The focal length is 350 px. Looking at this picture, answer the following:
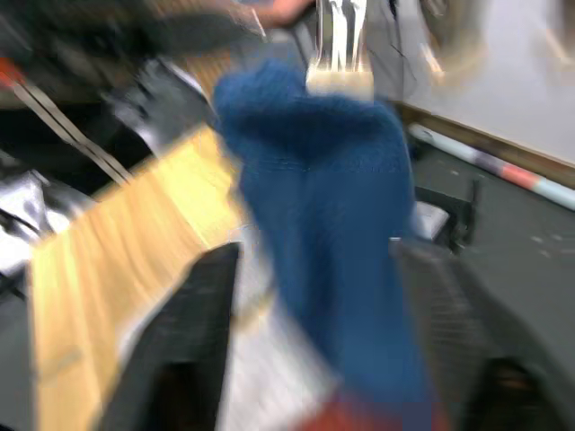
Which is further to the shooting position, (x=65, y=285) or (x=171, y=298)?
(x=65, y=285)

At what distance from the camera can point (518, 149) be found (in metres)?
1.06

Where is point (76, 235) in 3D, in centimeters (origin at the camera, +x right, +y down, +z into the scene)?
(-28.4, 2.9, 46.8)

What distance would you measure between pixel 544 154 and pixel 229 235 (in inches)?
41.25

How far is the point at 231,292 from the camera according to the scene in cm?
8.1

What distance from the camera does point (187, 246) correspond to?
1.263 feet

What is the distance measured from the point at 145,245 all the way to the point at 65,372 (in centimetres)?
14.6

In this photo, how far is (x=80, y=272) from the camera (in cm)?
41.6

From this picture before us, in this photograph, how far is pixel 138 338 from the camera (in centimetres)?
6.6

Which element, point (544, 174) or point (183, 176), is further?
point (544, 174)

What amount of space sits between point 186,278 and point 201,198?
0.36 metres

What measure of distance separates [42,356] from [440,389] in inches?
15.38

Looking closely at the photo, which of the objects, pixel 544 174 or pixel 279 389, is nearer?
pixel 279 389

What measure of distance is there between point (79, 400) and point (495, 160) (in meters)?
1.24

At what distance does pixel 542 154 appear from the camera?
1.01m

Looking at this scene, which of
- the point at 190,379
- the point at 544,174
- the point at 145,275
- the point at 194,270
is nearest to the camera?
the point at 190,379

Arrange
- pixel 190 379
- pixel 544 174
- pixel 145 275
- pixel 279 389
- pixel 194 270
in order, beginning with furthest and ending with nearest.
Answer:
pixel 544 174
pixel 145 275
pixel 279 389
pixel 194 270
pixel 190 379

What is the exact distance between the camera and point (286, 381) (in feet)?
0.81

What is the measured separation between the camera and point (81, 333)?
356mm

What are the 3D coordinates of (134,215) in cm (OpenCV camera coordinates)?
(-20.0, 0.1, 45.7)

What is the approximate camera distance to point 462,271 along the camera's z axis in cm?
7.9

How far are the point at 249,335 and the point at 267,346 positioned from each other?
2.1cm

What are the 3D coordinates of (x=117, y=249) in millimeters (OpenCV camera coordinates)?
(-206, 43, 421)
